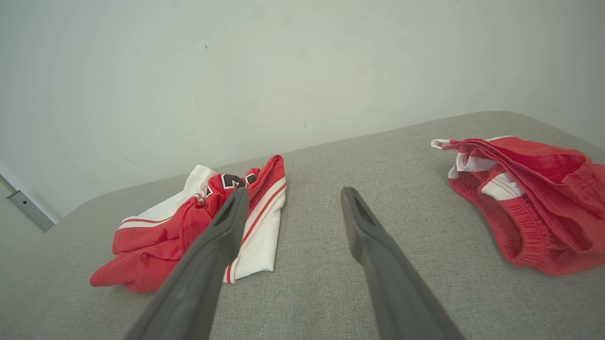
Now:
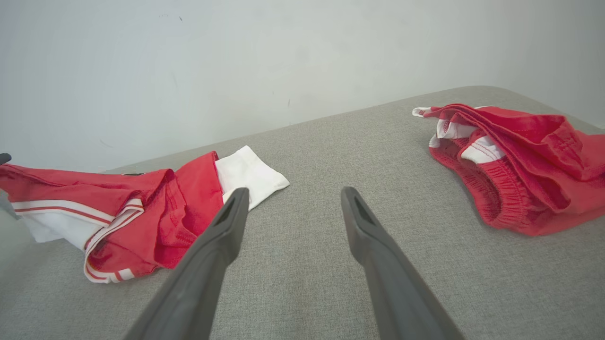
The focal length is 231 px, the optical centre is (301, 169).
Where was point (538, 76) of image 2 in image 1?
[557, 99]
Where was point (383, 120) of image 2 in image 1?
[400, 146]
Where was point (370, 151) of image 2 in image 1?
[388, 179]
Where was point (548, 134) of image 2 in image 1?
[569, 174]
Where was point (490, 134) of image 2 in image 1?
[510, 171]
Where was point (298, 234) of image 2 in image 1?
[319, 264]
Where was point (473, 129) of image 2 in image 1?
[493, 163]
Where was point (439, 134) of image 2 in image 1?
[459, 167]
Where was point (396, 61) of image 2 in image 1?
[412, 86]
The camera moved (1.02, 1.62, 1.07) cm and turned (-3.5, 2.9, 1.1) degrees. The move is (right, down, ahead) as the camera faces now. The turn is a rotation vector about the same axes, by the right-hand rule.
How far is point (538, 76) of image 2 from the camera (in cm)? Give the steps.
In image 1: (557, 99)
Lens distortion: too large to triangulate
Estimated depth: about 54.1 cm
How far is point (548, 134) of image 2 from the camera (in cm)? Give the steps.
In image 1: (569, 174)
Lens distortion: too large to triangulate
Estimated depth: about 17.4 cm
